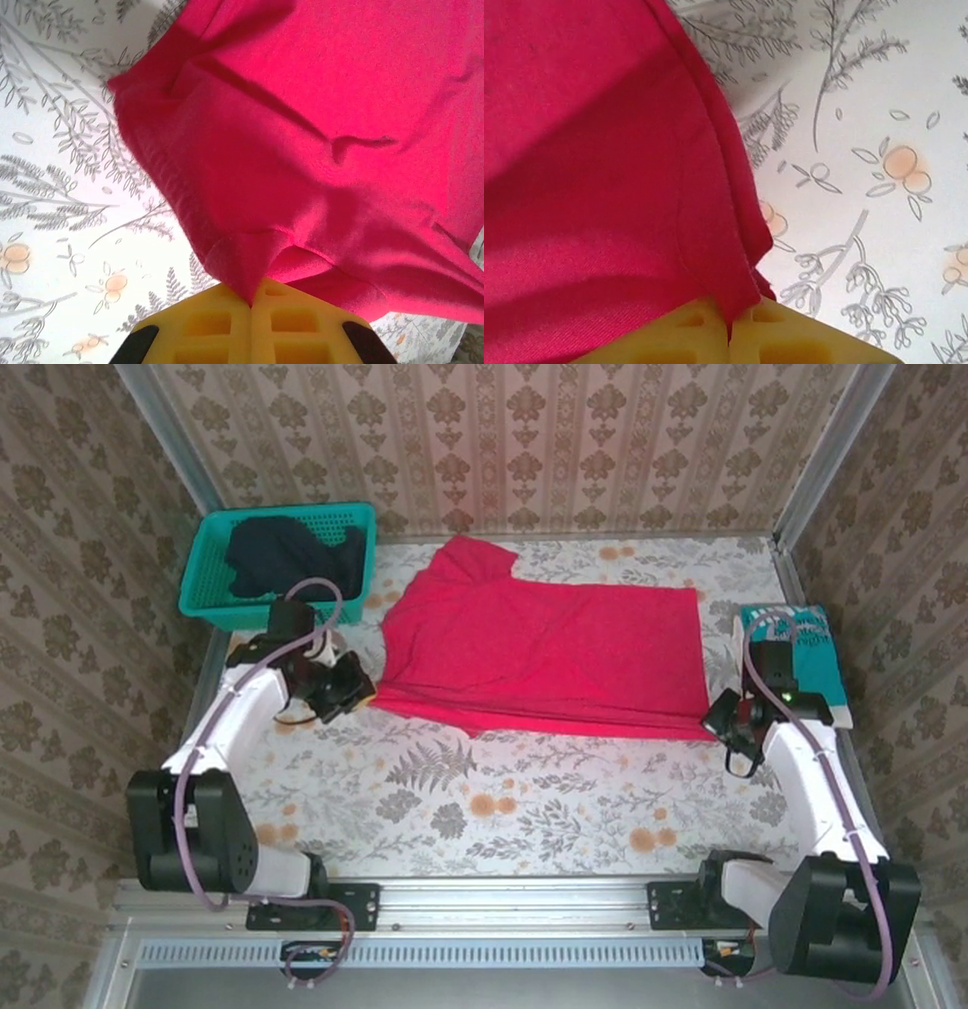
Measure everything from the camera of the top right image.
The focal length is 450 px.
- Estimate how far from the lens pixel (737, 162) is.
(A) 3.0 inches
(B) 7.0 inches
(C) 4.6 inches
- B
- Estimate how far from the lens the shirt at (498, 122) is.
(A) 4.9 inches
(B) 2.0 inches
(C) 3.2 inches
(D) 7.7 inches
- D
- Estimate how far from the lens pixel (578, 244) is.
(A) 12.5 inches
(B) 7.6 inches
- B
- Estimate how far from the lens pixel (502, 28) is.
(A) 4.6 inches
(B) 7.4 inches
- B
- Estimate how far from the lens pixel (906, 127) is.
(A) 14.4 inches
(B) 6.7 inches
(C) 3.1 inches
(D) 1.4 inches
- B
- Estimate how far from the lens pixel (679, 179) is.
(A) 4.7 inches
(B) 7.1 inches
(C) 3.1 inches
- B
